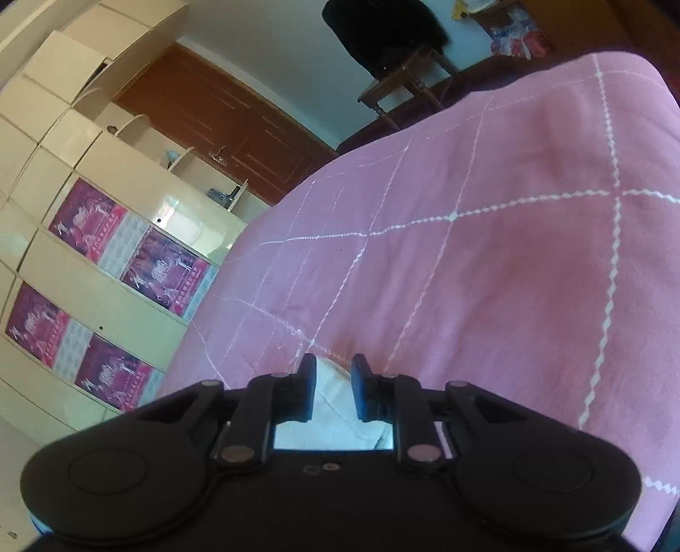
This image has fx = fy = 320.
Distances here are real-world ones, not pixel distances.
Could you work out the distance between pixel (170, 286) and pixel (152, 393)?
The distance from pixel (170, 286) to pixel (152, 393) is 69 cm.
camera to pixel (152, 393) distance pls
In camera coordinates, pixel (152, 393) has a depth of 169 cm.
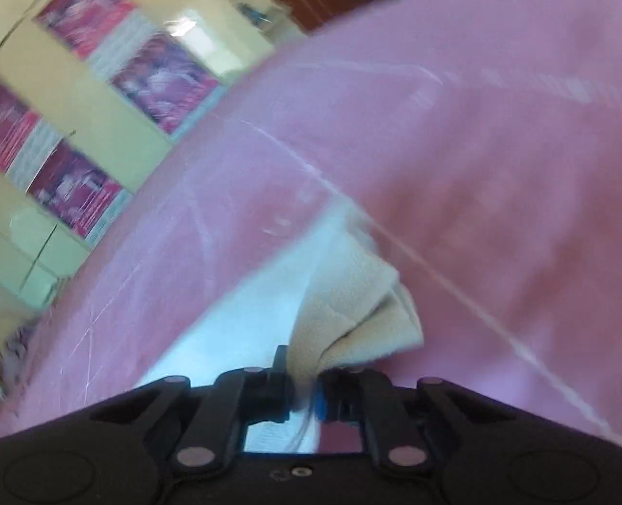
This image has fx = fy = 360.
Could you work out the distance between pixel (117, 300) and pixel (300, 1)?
The distance from pixel (117, 300) to pixel (300, 1) is 243 cm.
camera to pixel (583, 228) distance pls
In camera coordinates, pixel (583, 228) has a depth of 14 cm.
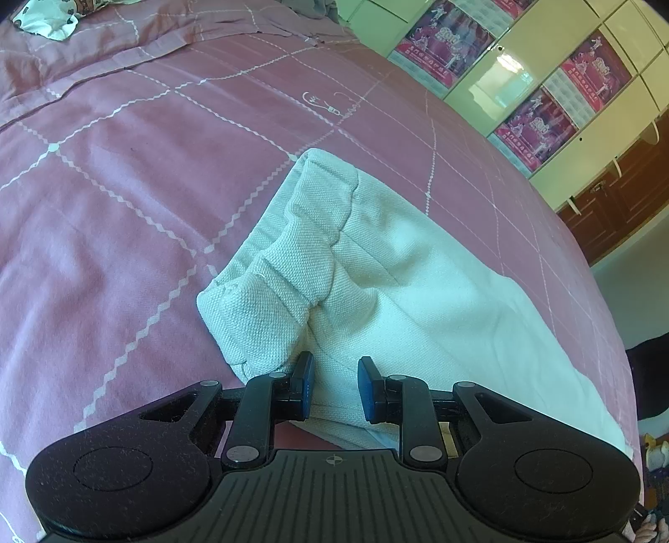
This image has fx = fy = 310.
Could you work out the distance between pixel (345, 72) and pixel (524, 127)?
The distance from pixel (345, 72) to pixel (524, 127) is 158 cm.
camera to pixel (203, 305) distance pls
In camera coordinates, pixel (203, 305) has a depth of 15 cm.
